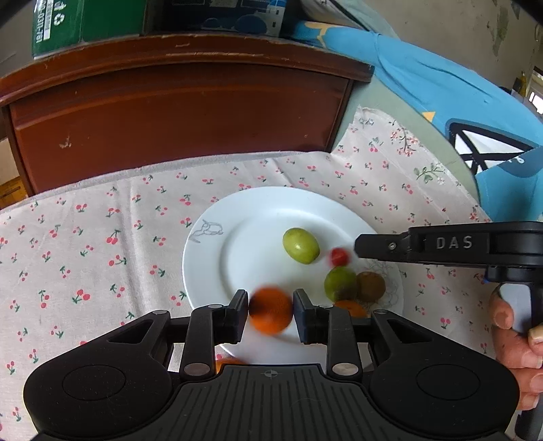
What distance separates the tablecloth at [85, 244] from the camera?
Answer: about 19.7 cm
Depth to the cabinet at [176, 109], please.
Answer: about 23.7 cm
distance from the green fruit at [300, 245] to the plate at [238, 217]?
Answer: about 7.0 cm
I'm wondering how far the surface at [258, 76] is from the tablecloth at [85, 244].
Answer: about 26.0 cm
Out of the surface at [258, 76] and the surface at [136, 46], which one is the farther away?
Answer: the surface at [258, 76]
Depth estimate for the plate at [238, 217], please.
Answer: about 24.8 cm
